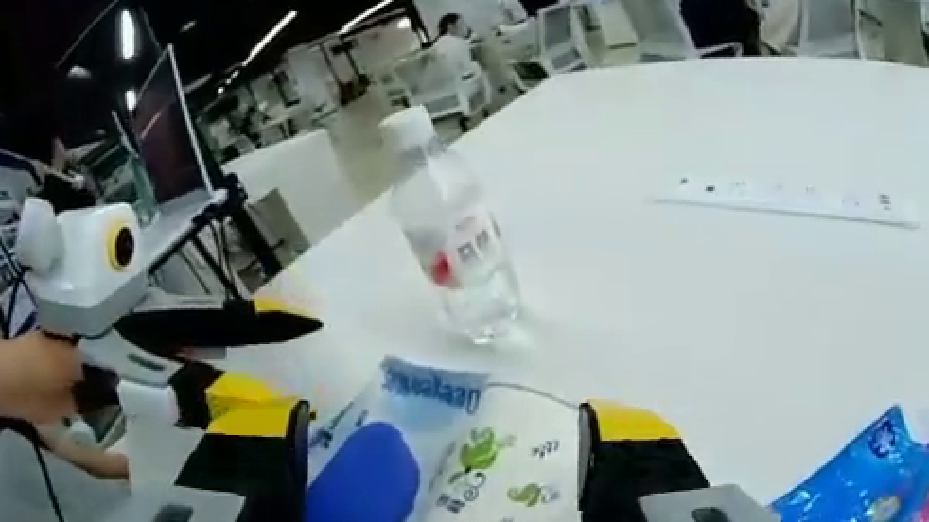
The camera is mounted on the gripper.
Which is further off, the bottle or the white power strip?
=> white power strip
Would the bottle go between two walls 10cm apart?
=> yes
